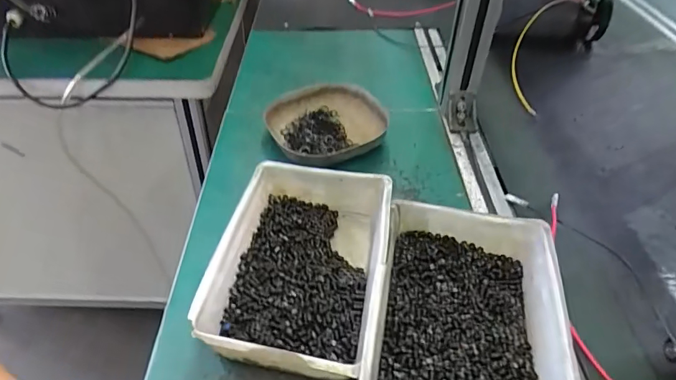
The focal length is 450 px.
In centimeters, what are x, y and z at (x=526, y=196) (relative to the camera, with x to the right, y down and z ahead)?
(20.2, 0.7, 49.4)

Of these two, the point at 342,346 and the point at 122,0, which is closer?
the point at 342,346

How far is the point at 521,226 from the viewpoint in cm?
40.8

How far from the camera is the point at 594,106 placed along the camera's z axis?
2.067 feet

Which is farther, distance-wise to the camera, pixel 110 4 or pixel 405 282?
pixel 110 4

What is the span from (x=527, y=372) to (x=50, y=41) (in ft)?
2.757

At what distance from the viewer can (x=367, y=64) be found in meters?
0.777

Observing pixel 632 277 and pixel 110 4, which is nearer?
pixel 632 277

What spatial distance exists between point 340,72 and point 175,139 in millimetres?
306

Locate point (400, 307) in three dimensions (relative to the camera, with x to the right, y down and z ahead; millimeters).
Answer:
(51, 96, 373)

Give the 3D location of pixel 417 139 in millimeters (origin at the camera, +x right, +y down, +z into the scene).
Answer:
(100, -65, 573)

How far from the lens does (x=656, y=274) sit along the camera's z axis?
0.435 metres

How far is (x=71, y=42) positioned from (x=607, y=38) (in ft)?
2.884

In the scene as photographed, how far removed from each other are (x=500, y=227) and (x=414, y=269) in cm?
8.6

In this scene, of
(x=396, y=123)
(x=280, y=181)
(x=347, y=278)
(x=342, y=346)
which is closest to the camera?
(x=342, y=346)

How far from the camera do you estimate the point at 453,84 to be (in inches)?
22.61

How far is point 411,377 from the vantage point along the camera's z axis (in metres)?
0.338

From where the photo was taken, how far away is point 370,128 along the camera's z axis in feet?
1.914

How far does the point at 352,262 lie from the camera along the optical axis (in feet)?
1.414

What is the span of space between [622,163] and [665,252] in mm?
131

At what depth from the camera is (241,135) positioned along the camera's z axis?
589 mm

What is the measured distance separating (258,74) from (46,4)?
1.186ft

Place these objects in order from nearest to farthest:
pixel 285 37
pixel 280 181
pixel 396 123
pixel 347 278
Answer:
pixel 347 278 → pixel 280 181 → pixel 396 123 → pixel 285 37
